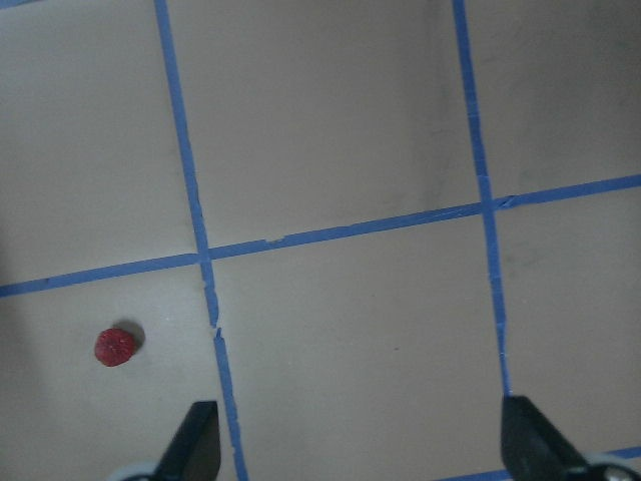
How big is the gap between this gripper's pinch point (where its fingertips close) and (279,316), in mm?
244

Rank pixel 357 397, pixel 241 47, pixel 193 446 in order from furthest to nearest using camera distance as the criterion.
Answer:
pixel 357 397, pixel 241 47, pixel 193 446

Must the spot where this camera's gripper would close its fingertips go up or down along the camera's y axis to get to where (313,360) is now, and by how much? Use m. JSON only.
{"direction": "down", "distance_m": 0.044}

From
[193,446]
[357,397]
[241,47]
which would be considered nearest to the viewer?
[193,446]

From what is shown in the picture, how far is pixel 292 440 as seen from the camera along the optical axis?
40.9 cm

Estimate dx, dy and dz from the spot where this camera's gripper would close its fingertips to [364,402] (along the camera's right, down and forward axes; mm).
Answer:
(25, 82, 245)

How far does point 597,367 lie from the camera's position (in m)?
0.40

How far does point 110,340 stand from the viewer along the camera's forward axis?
386 millimetres

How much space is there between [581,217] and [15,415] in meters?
0.52

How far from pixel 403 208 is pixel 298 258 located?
9.7 cm

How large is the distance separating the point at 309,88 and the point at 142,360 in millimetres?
272

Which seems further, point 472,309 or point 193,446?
point 472,309

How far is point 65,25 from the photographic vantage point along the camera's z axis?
37.9cm

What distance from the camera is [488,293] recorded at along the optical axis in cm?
39.7

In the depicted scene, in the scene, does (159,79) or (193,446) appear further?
(159,79)

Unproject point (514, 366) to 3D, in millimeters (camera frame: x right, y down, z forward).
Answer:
(167, 107, 402)

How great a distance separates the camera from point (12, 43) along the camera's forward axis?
38.0 centimetres

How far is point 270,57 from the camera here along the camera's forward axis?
14.97 inches

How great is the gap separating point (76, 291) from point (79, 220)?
0.06 meters

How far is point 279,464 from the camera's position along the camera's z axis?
0.41m

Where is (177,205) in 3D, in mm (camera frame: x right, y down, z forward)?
(-121, -30, 391)

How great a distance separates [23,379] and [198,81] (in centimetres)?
30.0

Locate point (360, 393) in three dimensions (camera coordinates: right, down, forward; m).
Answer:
(0.033, 0.132, 0.405)

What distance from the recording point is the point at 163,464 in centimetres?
11.1

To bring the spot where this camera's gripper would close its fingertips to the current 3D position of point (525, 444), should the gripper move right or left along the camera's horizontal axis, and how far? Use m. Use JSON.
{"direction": "right", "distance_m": 0.044}

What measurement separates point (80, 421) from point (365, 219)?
306 millimetres
